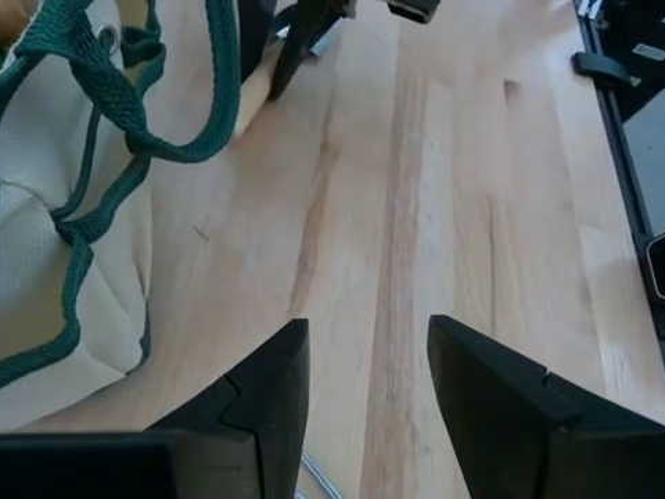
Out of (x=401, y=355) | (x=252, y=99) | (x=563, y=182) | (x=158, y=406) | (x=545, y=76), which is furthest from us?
(x=545, y=76)

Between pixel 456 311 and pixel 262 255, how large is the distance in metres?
0.115

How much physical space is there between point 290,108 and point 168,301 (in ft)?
0.516

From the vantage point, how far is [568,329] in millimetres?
271

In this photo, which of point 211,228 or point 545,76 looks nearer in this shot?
point 211,228

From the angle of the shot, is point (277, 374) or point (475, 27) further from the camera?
point (475, 27)

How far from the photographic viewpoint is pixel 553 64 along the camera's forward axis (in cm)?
40.9

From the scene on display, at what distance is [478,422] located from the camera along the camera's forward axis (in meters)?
0.079

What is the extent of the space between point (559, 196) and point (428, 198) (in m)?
0.106

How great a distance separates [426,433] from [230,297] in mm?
119

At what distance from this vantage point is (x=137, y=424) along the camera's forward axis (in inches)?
7.51

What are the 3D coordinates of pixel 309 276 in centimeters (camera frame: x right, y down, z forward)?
(-1.3, 1.5, 24.7)

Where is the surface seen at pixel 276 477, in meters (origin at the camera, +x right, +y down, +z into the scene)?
(-0.009, 0.035, 0.069)

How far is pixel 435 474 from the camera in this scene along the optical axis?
0.211 metres

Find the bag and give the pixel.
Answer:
(3,264)

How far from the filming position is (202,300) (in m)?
0.225

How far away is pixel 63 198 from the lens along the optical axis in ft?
0.370

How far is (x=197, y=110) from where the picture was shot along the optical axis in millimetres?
285
